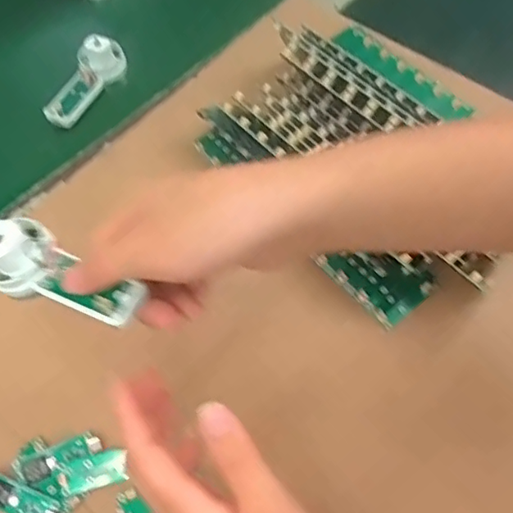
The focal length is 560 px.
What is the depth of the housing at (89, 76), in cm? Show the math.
Opposite edges: (113, 39), (59, 128)
Actual size: about 8.9 cm
Size in pixels = sqrt((113 - 59)^2 + (128 - 39)^2) = 104 px
Distance = focal length * actual size / size in pixels = 560 * 8.9 / 104 = 47.9 cm
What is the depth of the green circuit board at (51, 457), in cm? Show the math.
Opposite edges: (17, 478), (98, 436)
Actual size: about 5.4 cm
Size in pixels = sqrt((98 - 17)^2 + (478 - 436)^2) = 91 px
Distance = focal length * actual size / size in pixels = 560 * 5.4 / 91 = 33.2 cm
